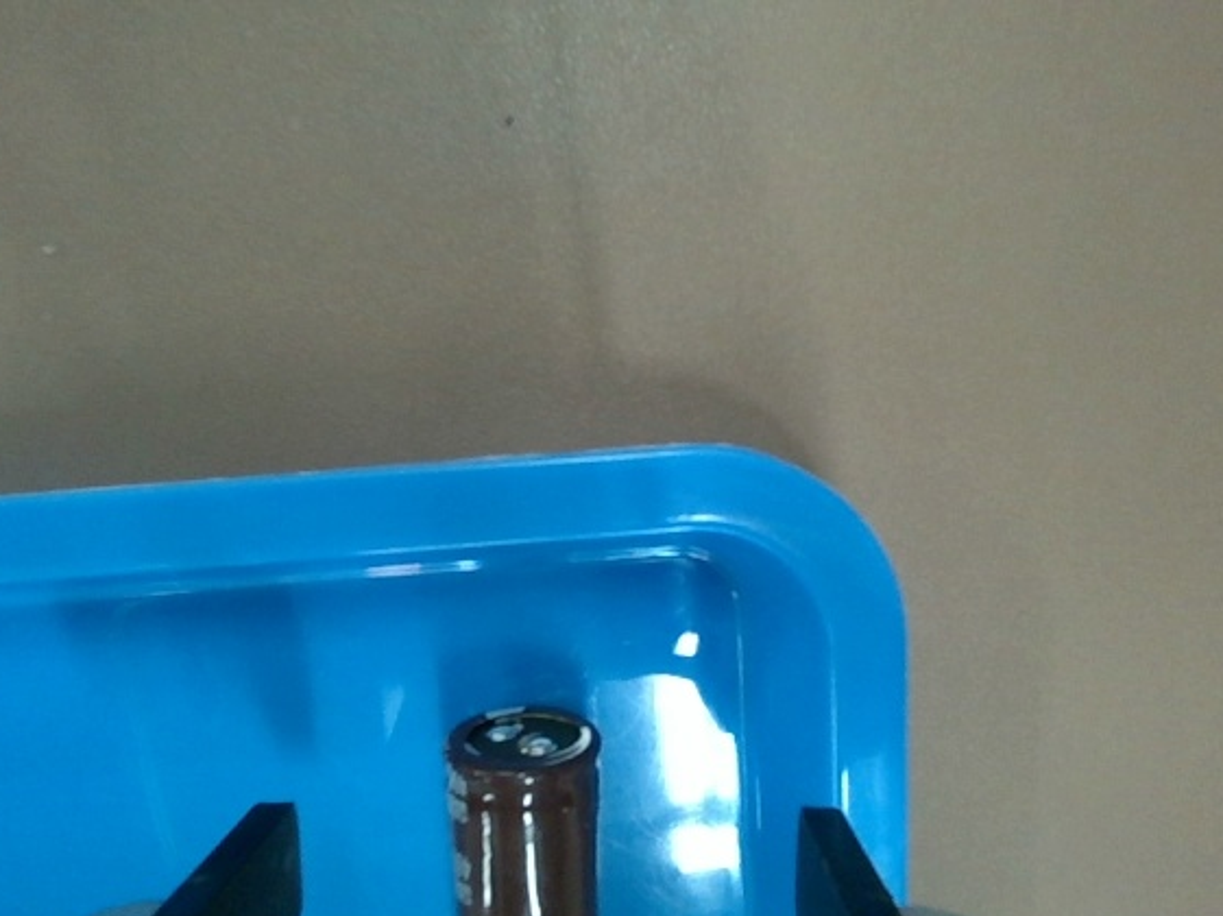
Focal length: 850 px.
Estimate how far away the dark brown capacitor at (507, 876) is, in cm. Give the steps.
True span ≈ 2.5 cm
Edge pixels: (457, 877), (595, 876)
Span in pixels = √((595 - 457)² + (877 - 876)²) = 138 px
Depth = focal length · true span / span in pixels = 850 · 2.5 / 138 = 15.4 cm
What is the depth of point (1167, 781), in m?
0.186
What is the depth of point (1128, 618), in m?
0.178
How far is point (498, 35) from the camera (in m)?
0.154
